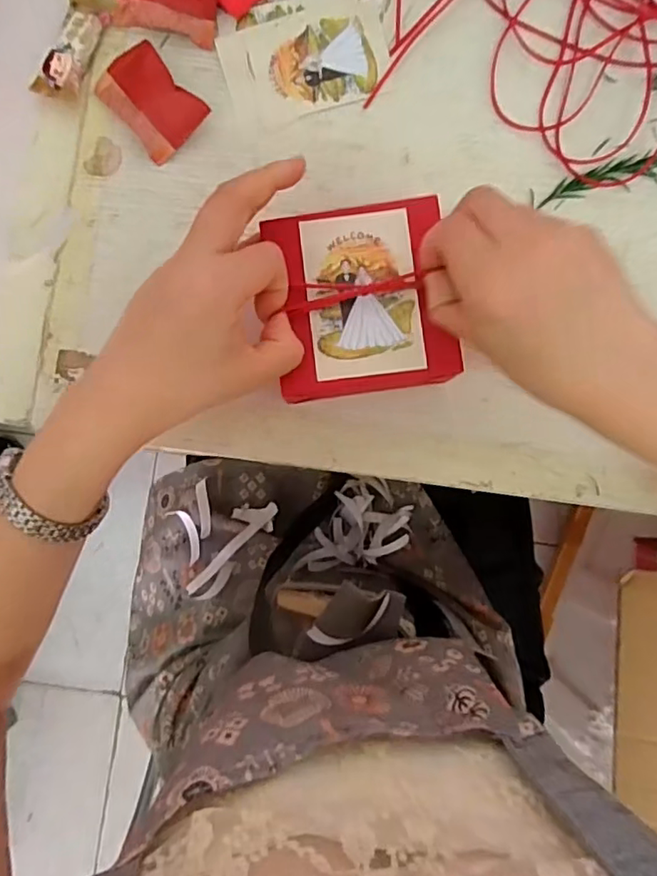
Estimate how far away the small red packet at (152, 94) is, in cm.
36.4
